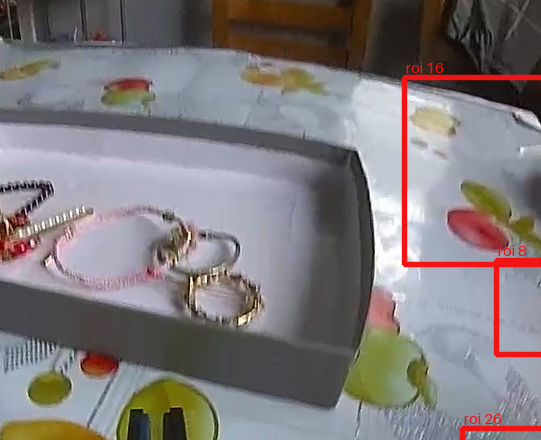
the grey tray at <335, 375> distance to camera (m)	0.19
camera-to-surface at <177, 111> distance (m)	0.47
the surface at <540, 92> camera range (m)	1.07
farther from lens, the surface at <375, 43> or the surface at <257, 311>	surface at <375, 43>
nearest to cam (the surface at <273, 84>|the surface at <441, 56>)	surface at <273, 84>
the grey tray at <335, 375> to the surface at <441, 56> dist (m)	1.12
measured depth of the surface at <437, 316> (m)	0.27
